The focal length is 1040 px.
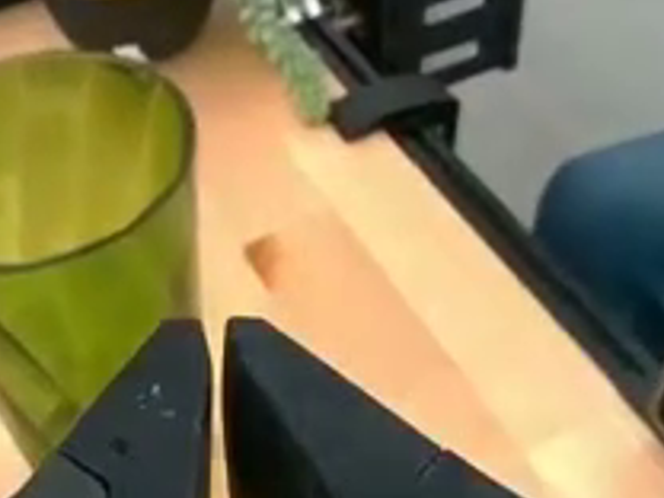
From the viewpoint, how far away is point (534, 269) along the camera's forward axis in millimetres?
448

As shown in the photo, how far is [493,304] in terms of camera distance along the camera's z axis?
1.430 feet

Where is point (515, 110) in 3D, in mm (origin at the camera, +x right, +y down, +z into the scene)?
(308, -245, 1899)

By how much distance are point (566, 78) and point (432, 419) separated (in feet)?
5.381

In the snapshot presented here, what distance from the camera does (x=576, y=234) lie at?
0.741 m

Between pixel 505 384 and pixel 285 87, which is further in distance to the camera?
pixel 285 87

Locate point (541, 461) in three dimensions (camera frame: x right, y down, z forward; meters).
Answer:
(0.070, 0.074, 0.386)

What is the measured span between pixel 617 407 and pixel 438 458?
0.339 m

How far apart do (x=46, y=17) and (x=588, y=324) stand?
1.163ft

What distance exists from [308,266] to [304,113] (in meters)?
0.101

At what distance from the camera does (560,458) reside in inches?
15.21

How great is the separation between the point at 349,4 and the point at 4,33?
256 mm

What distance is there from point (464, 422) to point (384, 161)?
0.147 m

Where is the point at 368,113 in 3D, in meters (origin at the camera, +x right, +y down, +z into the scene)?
(0.016, -0.066, 0.511)

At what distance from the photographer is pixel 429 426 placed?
0.396m

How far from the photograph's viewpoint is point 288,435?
80 mm

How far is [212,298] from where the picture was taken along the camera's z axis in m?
0.441

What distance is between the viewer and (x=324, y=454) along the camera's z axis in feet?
0.252

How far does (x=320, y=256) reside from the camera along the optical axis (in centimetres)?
45.6
